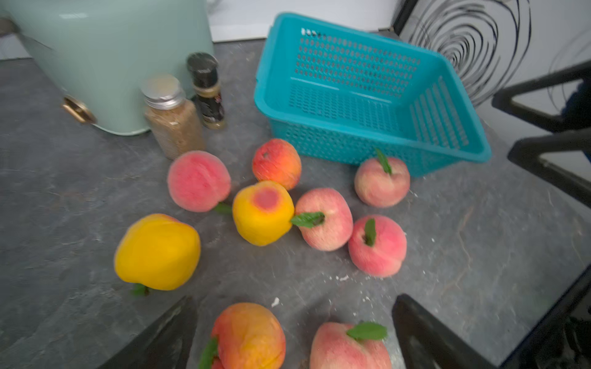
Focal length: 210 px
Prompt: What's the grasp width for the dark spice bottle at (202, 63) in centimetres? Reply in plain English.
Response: I'd estimate 3.4 cm.

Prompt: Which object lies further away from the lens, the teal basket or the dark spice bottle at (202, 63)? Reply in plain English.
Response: Looks like the teal basket.

